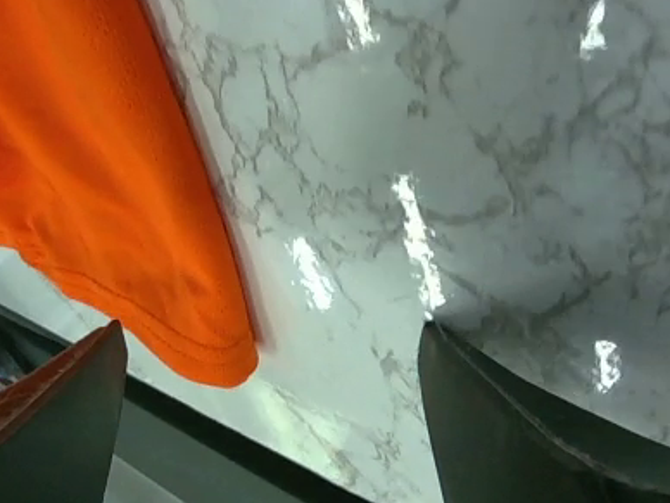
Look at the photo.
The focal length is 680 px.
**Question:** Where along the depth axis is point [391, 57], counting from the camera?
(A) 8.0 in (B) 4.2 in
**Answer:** B

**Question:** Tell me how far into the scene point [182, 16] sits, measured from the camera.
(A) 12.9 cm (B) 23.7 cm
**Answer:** A

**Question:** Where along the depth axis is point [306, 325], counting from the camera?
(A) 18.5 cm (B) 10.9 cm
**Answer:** A

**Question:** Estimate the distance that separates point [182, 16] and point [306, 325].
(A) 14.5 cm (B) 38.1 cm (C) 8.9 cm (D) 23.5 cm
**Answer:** C

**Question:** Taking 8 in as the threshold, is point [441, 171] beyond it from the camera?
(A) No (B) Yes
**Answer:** A

